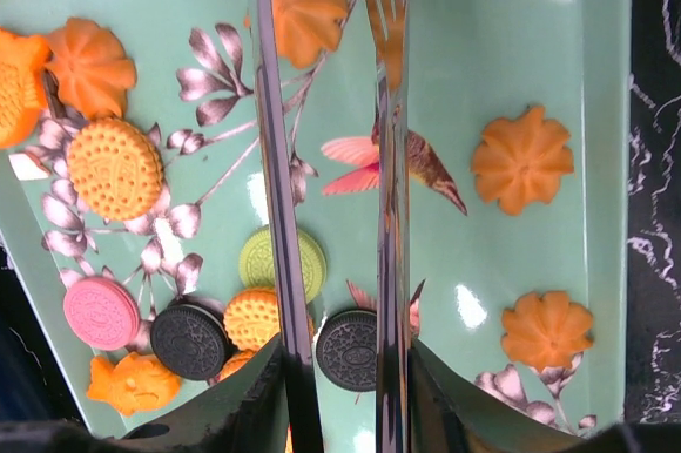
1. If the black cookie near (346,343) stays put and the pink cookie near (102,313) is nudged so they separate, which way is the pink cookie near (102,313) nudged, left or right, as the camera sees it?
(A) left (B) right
A
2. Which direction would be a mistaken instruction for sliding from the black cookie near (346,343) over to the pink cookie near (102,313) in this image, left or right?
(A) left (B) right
B
